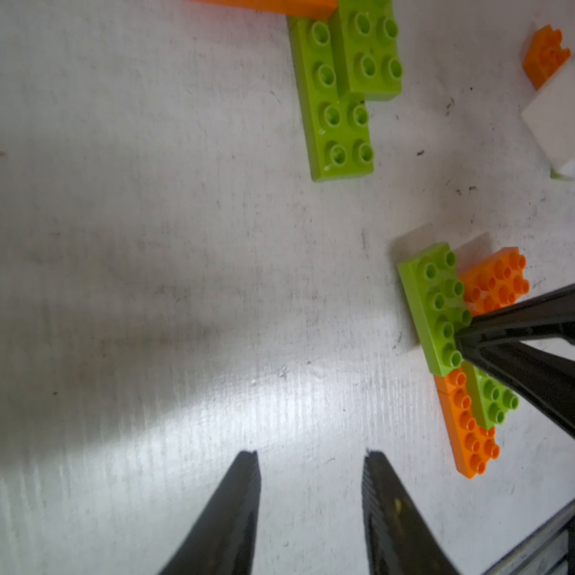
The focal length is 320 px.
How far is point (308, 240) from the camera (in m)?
0.158
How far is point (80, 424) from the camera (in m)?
0.118
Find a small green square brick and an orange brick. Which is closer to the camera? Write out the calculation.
Small green square brick: at (433, 288), depth ~ 17.4 cm
Orange brick: at (548, 54), depth ~ 22.6 cm
Comparison: 17.4 < 22.6
Answer: small green square brick
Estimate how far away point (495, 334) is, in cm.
16.1
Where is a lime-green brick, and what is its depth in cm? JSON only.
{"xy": [340, 152], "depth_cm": 15.0}
